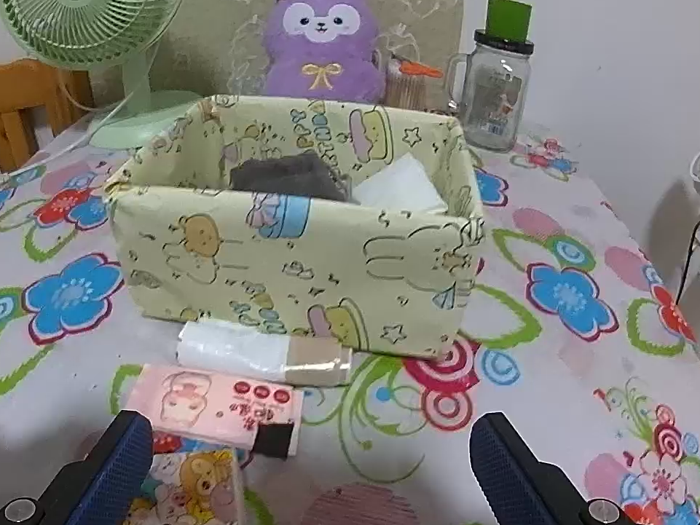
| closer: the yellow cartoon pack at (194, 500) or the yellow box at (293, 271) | yellow cartoon pack |
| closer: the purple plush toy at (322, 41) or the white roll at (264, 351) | white roll |
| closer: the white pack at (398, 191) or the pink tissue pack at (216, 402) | pink tissue pack |
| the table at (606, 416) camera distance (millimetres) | 223 |
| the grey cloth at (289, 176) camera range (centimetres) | 26.4 |
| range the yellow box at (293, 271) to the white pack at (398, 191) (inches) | 3.6 |
